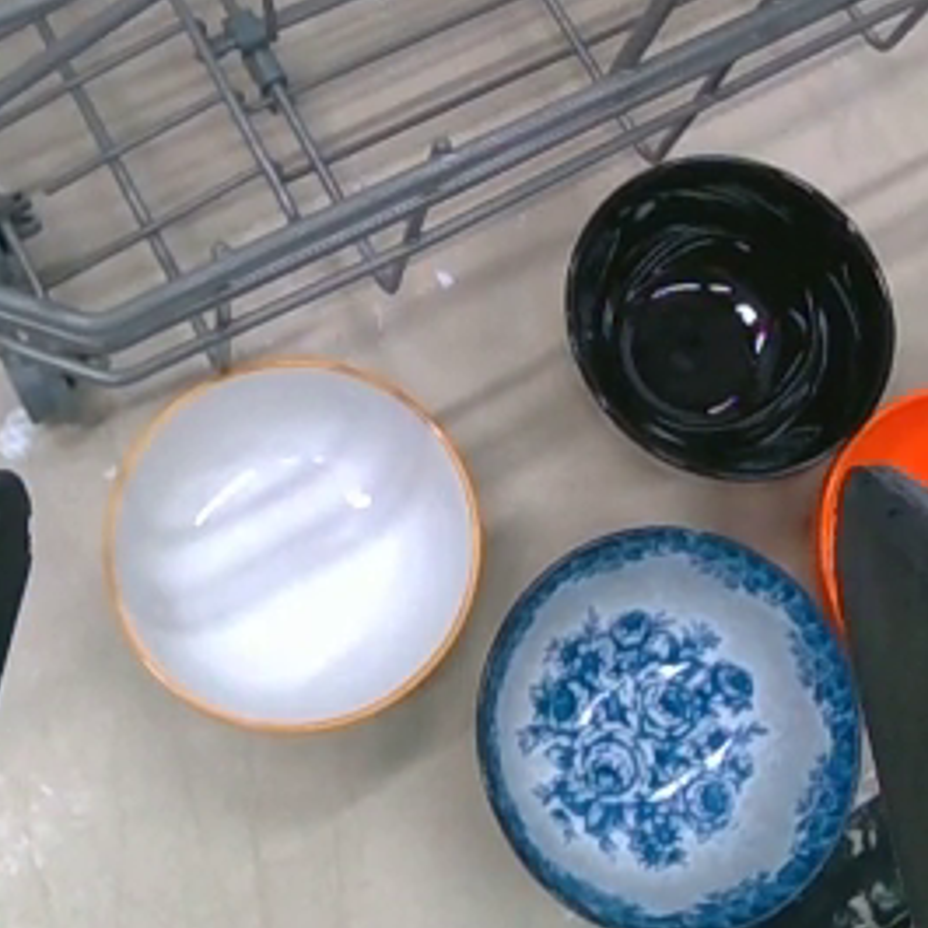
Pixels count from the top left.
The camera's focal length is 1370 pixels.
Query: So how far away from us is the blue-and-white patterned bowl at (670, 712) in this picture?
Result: 45.5 centimeters.
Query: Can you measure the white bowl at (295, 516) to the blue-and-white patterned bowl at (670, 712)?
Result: 14.1 centimeters.
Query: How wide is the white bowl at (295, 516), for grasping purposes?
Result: 11.3 centimeters.
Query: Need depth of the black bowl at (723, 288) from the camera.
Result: 49.8 centimeters.
